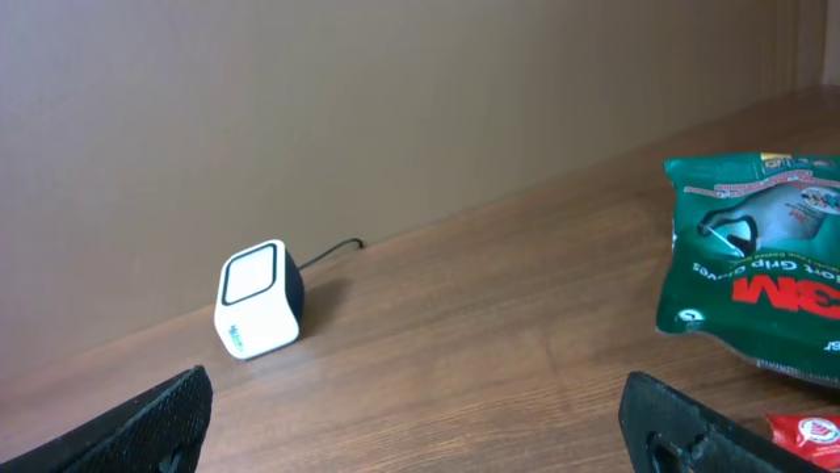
Operator: Guess how far the pack seen at (751, 289) is from the lens.
A) 5.5 inches B) 21.6 inches C) 10.9 inches
Robot: C
Operator: To grab the pack seen at (751, 289), do I steer left or right?
A) left B) right
Robot: B
